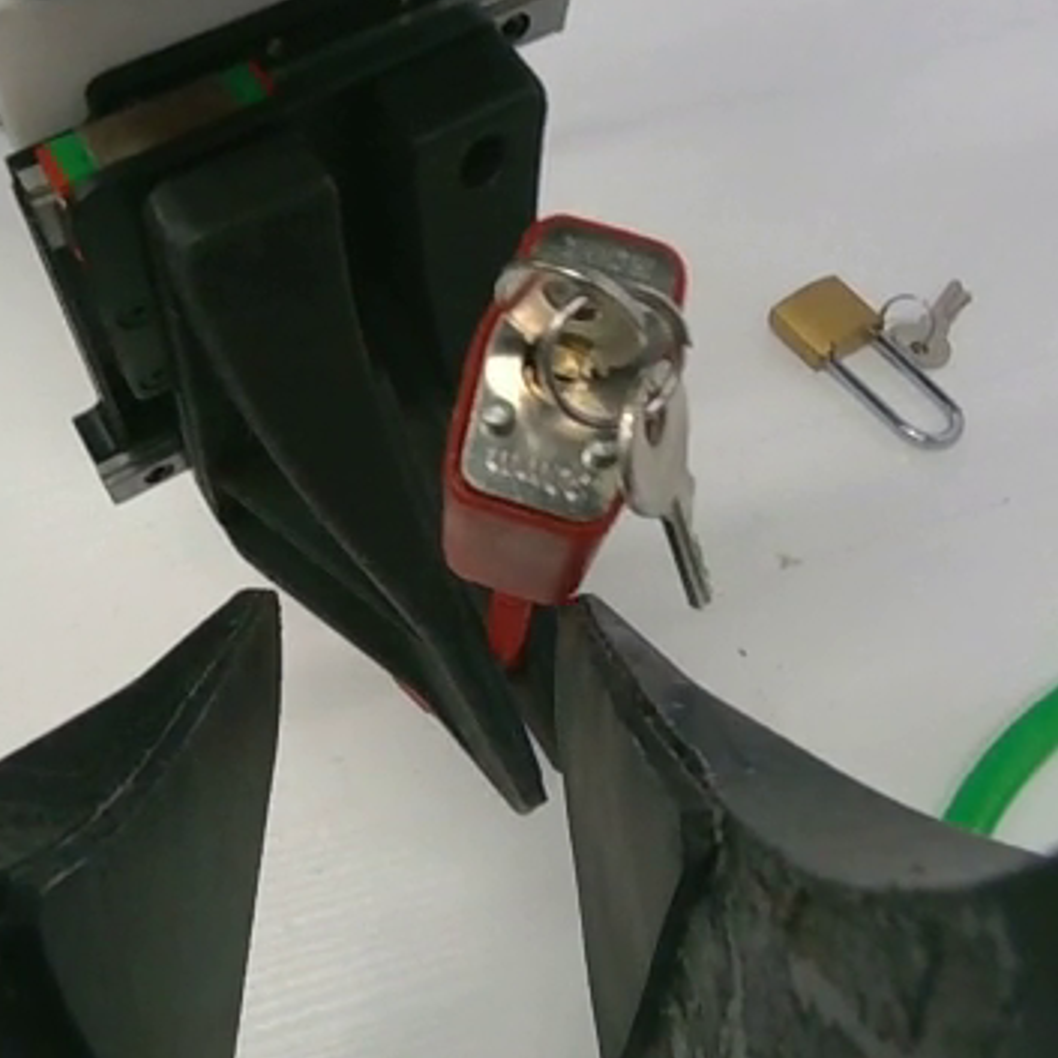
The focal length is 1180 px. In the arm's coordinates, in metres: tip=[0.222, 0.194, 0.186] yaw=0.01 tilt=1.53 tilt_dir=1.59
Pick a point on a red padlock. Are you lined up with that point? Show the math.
Red padlock: pixel (526, 508)
Where the gripper would land if it went straight down: (463, 989)
Error right in the picture ≈ 0.015 m
Error up in the picture ≈ 0.007 m
Picture right, in the arm's axes = (cos(yaw), sin(yaw)) = (cos(0.01), sin(0.01)) = (1.000, 0.010)
Picture up, in the arm's axes = (-sin(yaw), cos(yaw)) = (-0.010, 1.000)
Move = error right * picture right + error up * picture up = 0.015 * (1.000, 0.010) + 0.007 * (-0.010, 1.000) = (0.015, 0.007) m
New position = tip + move = (0.222, 0.194) + (0.015, 0.007) = (0.237, 0.201) m
Distance to move = sqrt(0.015^2 + 0.007^2) = 0.017 m
Lined up (within 0.02 m)? 0.017 < 0.02, so yes
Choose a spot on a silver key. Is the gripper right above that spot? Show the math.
Silver key: pixel (654, 430)
Where the gripper would land if it went straight down: (463, 989)
Error right in the picture ≈ 0.030 m
Error up in the picture ≈ 0.013 m
Picture right, in the arm's axes = (cos(yaw), sin(yaw)) = (cos(0.01), sin(0.01)) = (1.000, 0.010)
Picture up, in the arm's axes = (-sin(yaw), cos(yaw)) = (-0.010, 1.000)
Move = error right * picture right + error up * picture up = 0.030 * (1.000, 0.010) + 0.013 * (-0.010, 1.000) = (0.030, 0.013) m
New position = tip + move = (0.222, 0.194) + (0.030, 0.013) = (0.252, 0.207) m
Distance to move = sqrt(0.030^2 + 0.013^2) = 0.033 m
Lined up (within 0.02 m)? 0.033 >= 0.02, so no
